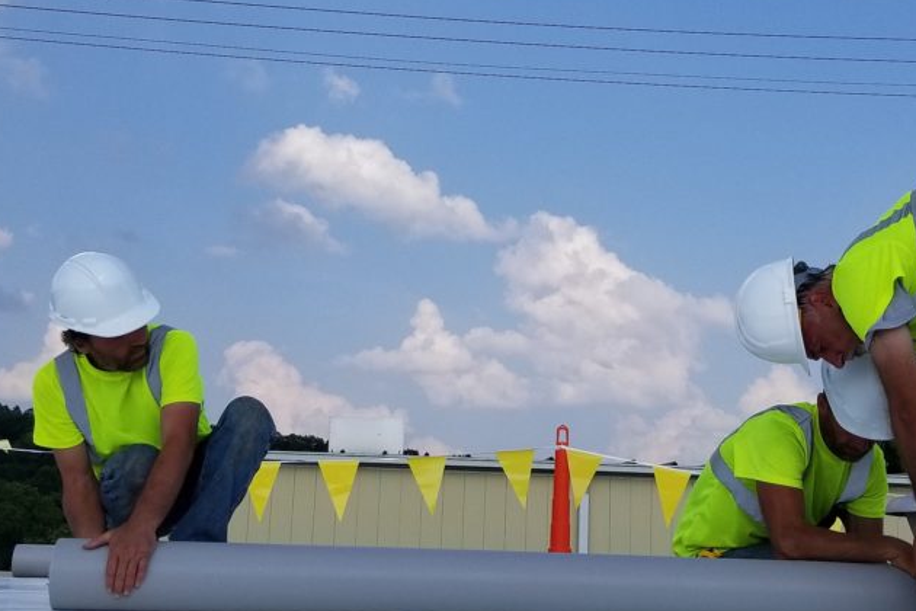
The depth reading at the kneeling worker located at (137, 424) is 4.88 metres.
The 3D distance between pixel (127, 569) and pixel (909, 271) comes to 1.85 metres.
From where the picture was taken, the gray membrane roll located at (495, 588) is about 4.32 metres away.
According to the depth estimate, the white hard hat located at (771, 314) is 4.64 metres from the camera.
